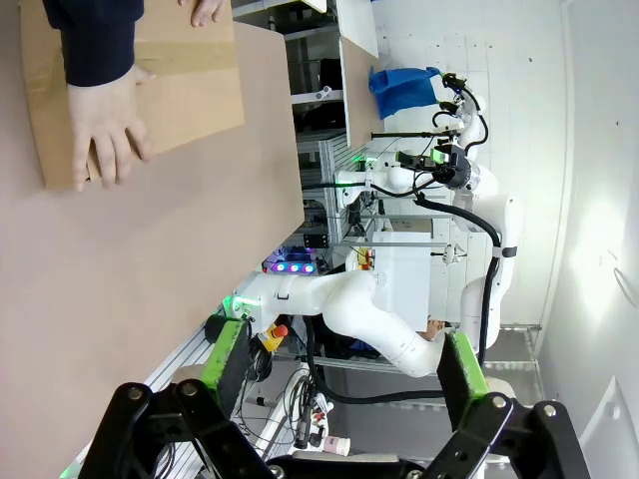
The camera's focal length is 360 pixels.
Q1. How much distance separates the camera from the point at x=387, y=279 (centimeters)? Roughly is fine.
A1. Close to 217 centimeters.

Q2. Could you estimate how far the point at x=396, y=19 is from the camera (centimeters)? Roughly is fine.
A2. It's 295 centimeters away.

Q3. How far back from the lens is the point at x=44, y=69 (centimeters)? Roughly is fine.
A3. Depth: 28 centimeters.

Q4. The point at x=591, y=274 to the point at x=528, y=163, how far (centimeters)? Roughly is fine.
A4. It comes to 126 centimeters.

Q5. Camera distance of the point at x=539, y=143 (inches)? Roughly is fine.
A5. The camera is 119 inches from the point at x=539, y=143.

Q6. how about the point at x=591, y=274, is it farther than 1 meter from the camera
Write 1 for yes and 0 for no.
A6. 1

